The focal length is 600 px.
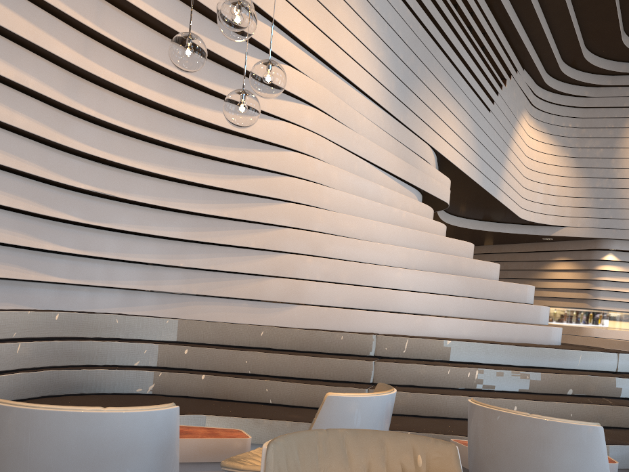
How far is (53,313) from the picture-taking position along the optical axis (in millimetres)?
3612

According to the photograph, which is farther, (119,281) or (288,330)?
(288,330)

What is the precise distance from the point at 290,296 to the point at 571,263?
894cm

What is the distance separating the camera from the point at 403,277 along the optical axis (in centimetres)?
476

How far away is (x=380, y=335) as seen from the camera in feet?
14.4

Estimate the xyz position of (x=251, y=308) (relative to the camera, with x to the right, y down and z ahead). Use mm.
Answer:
(-449, 516, 4222)

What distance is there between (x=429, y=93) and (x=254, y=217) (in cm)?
310

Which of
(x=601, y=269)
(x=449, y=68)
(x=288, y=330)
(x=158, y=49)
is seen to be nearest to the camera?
(x=158, y=49)

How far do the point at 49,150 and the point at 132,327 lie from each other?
1.32 m

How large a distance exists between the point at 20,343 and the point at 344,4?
3.38 meters

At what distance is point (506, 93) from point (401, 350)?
6062 mm

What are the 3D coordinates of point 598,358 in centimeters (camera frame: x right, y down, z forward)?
(235, 101, 488)

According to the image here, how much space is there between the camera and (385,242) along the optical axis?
4.90 meters

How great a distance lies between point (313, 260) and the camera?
437 cm

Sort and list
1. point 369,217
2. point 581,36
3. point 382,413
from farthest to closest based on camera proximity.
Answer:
point 581,36
point 369,217
point 382,413

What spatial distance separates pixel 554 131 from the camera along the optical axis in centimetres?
1112

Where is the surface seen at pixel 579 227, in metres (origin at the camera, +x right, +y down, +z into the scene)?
(4.81, -0.15, 10.97)

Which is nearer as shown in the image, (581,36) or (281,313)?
(281,313)

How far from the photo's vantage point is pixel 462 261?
5281 millimetres

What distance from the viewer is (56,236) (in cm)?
345

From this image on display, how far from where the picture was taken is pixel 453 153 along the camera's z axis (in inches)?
284

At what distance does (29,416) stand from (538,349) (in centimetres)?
409
